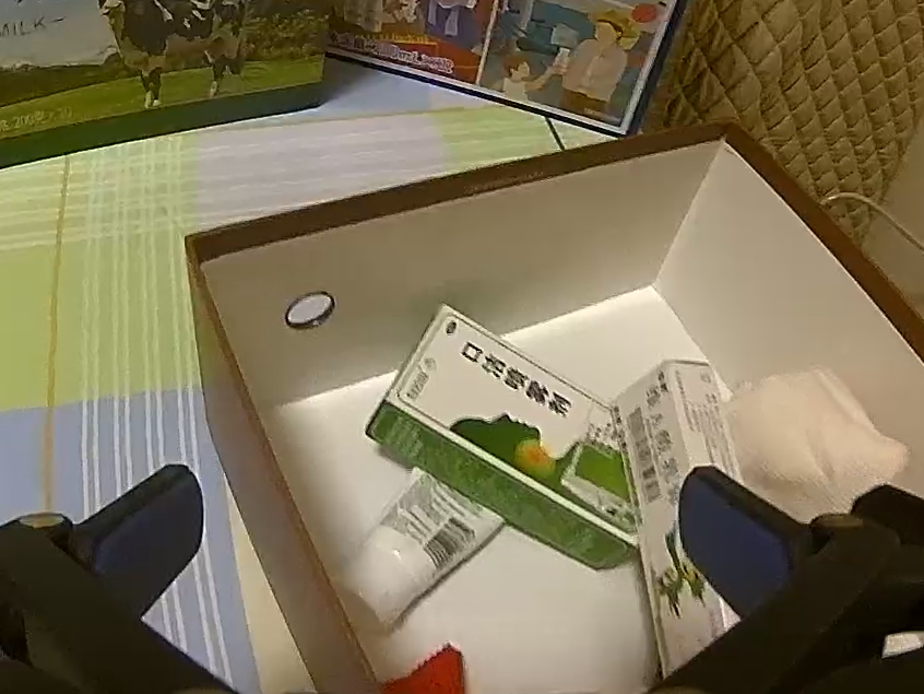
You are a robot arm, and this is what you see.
[request] how long is the green-and-white carton @ (509, 435) actually, not in the image
In centimeters, please. Format: JSON
[reply] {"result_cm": 10.9}
[request] How wide is the green-and-white carton @ (509, 435), for grasping purposes in centimeters? Format: JSON
[reply] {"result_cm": 6.1}
[request] need distance the green-and-white carton @ (509, 435) to the small white box @ (673, 415)
In centimeters, please. Format: JSON
[reply] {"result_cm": 6.3}
[request] Please report the distance between the lens and the small white box @ (673, 415). In centimeters, please. Format: JSON
[reply] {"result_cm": 29.1}
[request] please estimate depth for the green-and-white carton @ (509, 435)
In centimeters, please. Format: JSON
[reply] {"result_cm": 30.7}
